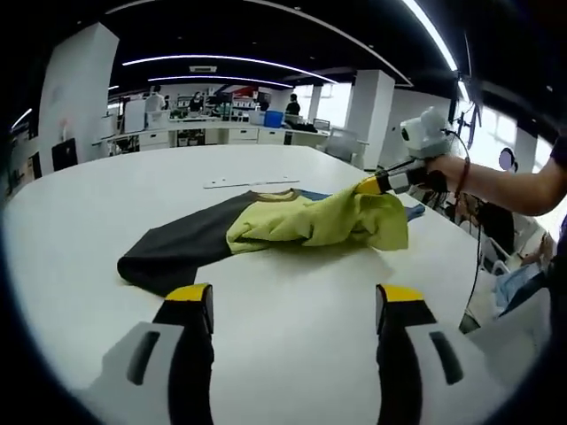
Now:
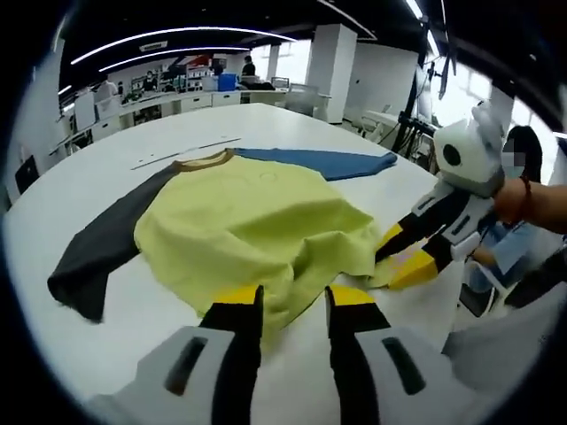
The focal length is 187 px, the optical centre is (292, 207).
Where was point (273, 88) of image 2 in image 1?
[315, 130]
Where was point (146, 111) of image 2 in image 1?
[191, 131]
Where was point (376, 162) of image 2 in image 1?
[407, 212]
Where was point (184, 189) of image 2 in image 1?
[264, 216]
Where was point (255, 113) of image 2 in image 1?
[308, 159]
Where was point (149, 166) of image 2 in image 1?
[222, 189]
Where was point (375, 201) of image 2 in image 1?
hidden
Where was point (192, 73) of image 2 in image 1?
[237, 102]
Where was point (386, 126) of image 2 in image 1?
hidden
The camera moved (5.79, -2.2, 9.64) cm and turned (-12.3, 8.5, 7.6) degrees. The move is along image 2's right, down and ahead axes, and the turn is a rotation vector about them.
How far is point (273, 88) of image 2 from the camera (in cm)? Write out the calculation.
In image 1: (315, 130)
Lens distortion: too large to triangulate
Estimated depth ~ 242.5 cm
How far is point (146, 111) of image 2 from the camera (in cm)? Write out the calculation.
In image 1: (191, 131)
Lens distortion: too large to triangulate
Estimated depth ~ 296.2 cm
